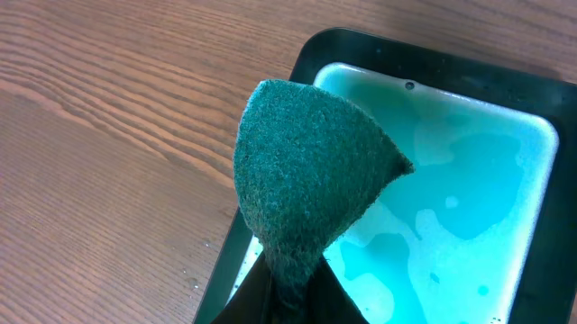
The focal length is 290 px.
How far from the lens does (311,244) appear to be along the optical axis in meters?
0.071

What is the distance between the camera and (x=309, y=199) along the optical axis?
7.3 cm

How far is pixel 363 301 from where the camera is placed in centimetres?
19.9

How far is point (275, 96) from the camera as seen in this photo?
0.276 ft

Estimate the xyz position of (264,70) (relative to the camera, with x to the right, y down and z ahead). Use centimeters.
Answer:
(-2.2, -7.8, 24.6)

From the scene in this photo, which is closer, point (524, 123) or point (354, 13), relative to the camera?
point (524, 123)

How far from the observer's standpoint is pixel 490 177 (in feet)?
0.645

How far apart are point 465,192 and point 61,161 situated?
0.338 meters

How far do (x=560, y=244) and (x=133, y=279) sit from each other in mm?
298

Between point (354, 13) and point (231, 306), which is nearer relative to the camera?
point (231, 306)

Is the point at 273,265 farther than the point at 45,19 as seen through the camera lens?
No

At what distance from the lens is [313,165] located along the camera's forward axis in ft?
0.248

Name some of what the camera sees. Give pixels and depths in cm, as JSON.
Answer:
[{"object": "teal dish", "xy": [469, 207], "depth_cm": 19.6}]

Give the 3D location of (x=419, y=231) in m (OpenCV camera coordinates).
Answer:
(0.088, 0.048, 0.200)

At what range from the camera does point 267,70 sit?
0.806 feet

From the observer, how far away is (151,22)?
276 mm

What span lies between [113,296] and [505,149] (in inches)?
12.44

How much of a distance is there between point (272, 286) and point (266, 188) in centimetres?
2.5
